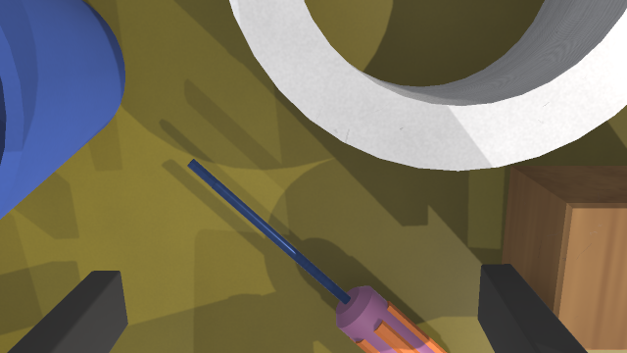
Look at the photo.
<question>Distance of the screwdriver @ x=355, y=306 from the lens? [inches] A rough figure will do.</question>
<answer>6 in</answer>
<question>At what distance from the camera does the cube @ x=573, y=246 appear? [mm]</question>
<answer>131 mm</answer>
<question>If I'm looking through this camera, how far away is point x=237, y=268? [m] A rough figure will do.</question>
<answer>0.18 m</answer>
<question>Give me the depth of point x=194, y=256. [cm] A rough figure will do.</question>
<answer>18 cm</answer>
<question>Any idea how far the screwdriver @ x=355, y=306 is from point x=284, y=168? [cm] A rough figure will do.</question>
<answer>5 cm</answer>
